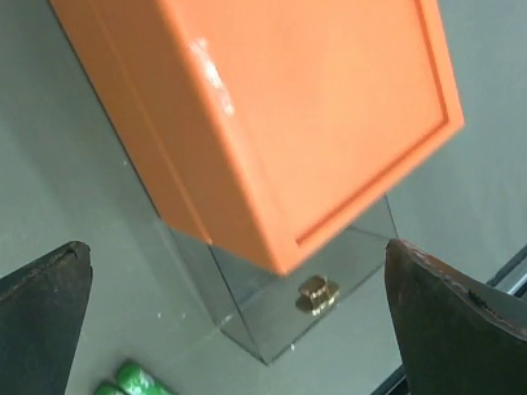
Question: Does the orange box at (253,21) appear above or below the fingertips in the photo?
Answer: Above.

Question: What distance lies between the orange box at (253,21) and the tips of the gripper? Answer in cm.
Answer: 13 cm.

